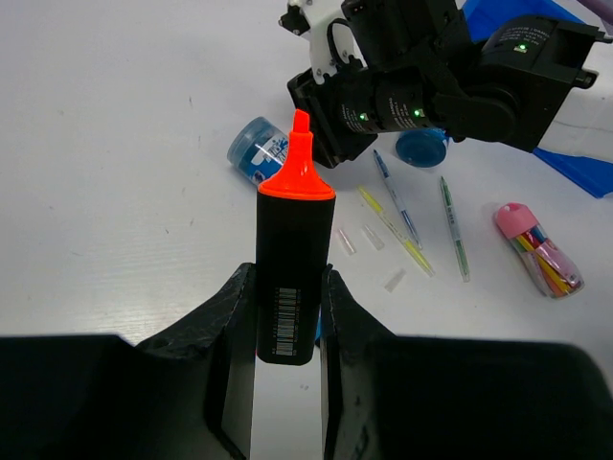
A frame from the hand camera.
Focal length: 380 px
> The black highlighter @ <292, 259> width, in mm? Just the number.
26
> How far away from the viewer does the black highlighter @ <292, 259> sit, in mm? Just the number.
134
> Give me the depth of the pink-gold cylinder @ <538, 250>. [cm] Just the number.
47.0
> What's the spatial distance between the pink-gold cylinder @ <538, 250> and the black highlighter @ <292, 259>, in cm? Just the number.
44.9
